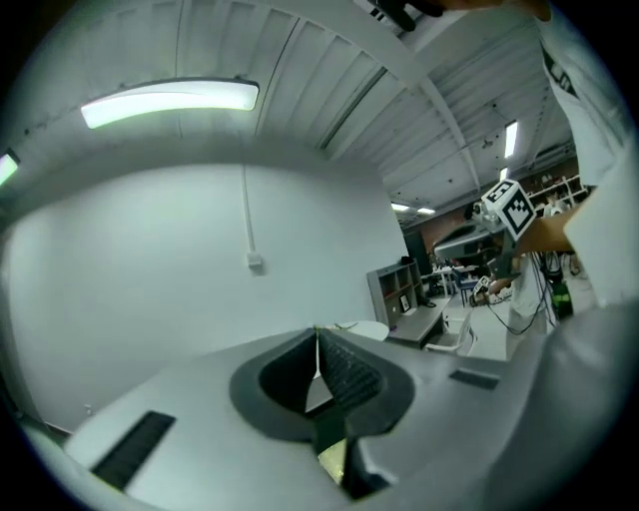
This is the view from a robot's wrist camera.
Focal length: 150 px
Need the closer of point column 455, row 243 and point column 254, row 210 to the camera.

Point column 455, row 243

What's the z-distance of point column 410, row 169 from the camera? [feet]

Roughly 7.2 ft

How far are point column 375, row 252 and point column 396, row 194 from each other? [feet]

Roughly 7.9 ft

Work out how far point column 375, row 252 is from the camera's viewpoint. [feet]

Roughly 5.1 ft

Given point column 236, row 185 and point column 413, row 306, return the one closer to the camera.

Point column 236, row 185

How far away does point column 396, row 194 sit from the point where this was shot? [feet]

Roughly 10.2 ft

